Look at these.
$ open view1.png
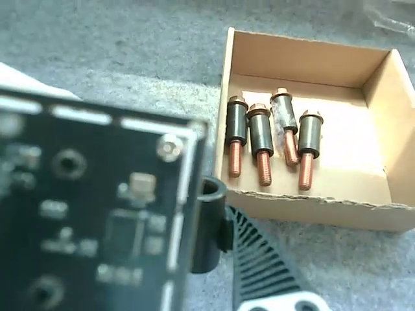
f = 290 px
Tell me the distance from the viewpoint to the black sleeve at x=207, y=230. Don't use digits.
four inches
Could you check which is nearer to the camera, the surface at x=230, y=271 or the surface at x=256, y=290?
the surface at x=256, y=290
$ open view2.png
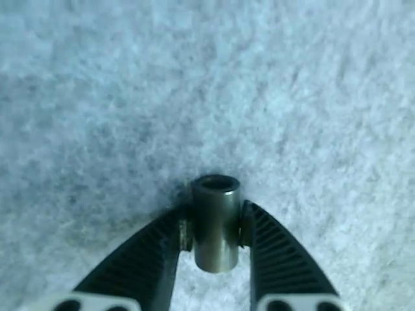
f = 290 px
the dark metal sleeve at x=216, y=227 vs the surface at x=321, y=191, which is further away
the surface at x=321, y=191
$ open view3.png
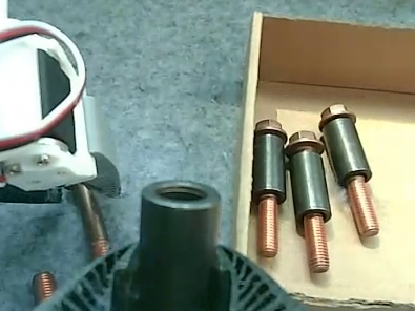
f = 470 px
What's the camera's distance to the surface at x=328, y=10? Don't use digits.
fourteen inches
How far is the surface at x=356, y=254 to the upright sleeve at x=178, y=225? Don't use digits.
six inches
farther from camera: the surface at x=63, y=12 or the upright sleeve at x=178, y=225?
the surface at x=63, y=12
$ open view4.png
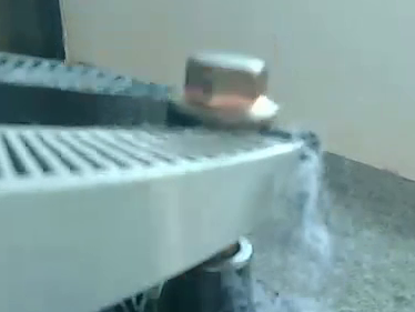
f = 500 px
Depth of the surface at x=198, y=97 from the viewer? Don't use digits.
four inches
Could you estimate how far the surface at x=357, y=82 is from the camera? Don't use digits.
twenty inches
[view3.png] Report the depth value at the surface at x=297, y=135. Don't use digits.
ten inches
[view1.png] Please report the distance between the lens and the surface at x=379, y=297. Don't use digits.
eight inches
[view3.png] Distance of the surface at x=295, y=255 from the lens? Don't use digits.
nine inches
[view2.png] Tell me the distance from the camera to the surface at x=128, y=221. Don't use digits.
four inches
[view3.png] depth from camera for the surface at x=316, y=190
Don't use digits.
nine inches
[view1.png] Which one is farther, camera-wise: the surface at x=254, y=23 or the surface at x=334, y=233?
the surface at x=254, y=23
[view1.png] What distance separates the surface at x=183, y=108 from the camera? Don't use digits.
eleven inches
